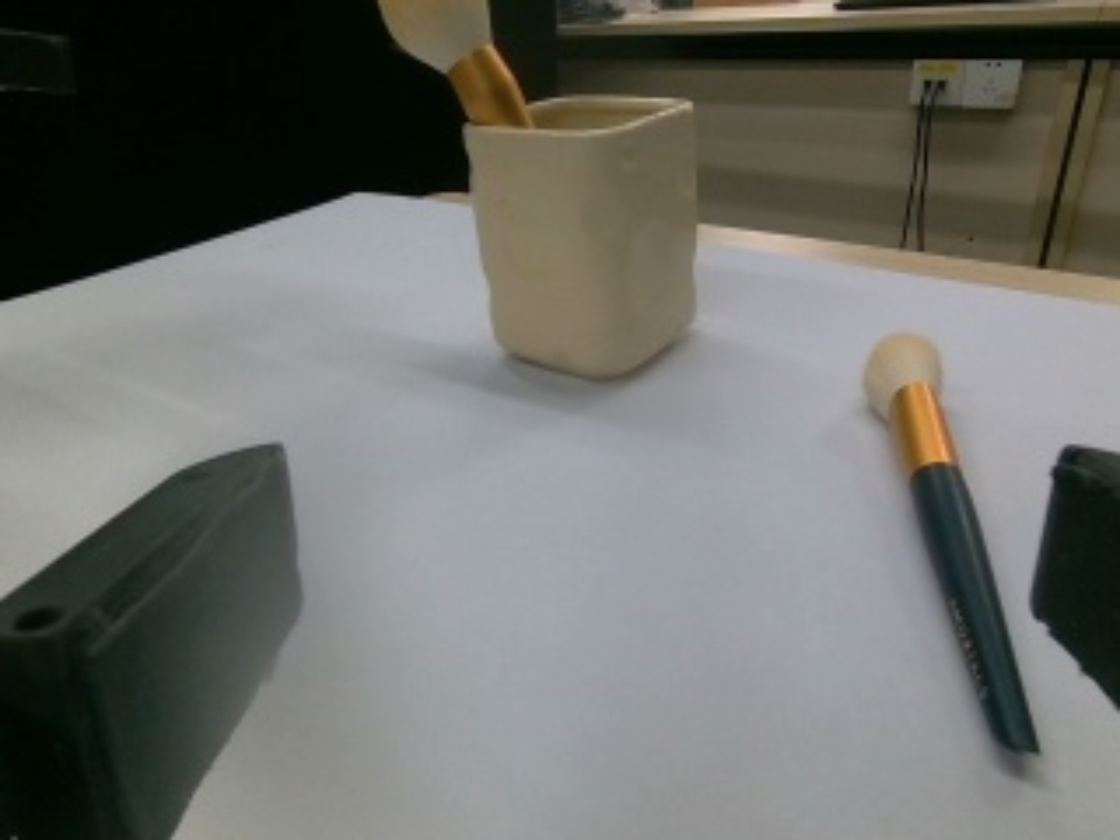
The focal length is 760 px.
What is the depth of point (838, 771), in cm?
17.2
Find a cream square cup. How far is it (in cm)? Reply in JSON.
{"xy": [586, 232], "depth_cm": 30.2}
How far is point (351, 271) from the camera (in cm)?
50.8
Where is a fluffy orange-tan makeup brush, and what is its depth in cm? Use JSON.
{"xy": [453, 47], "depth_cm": 30.0}
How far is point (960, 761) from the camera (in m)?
0.17
